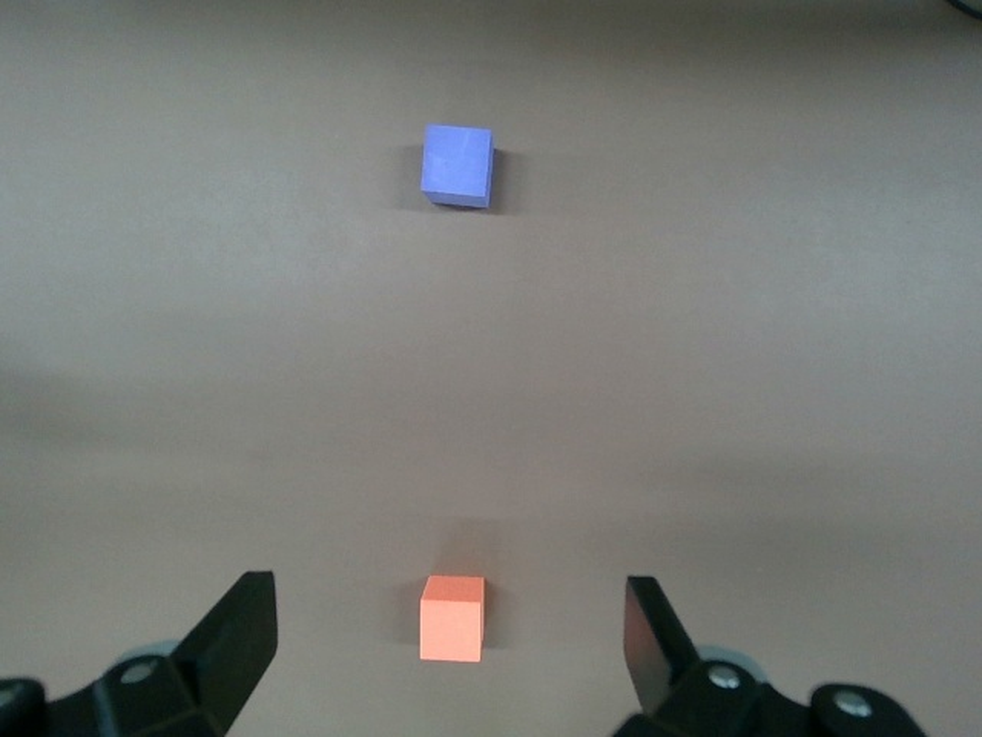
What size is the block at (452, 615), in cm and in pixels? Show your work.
Actual size ≈ 8.2 cm
Opposite edges: (452, 576), (452, 660)
Size in the image = 660 - 576 = 84 px
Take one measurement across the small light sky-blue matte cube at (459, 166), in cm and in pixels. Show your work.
Actual size ≈ 6.3 cm
Opposite edges: (422, 163), (491, 169)
Size in the image = √((491 - 422)² + (169 - 163)²) = 69 px
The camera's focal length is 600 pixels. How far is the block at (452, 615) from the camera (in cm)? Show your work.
Distance = focal length × actual size / size in the image = 600 × 8.2 / 84 = 58.6 cm
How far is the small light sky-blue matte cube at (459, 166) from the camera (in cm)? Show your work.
Distance = focal length × actual size / size in the image = 600 × 6.3 / 69 = 54.8 cm
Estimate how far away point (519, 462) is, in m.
0.628
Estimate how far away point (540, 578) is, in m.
0.641
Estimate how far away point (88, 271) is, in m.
0.622
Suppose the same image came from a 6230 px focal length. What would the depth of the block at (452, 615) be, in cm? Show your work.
Distance = focal length × actual size / size in the image = 6230 × 8.2 / 84 = 608.2 cm
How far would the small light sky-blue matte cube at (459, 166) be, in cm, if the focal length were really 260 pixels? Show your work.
Distance = focal length × actual size / size in the image = 260 × 6.3 / 69 = 23.7 cm
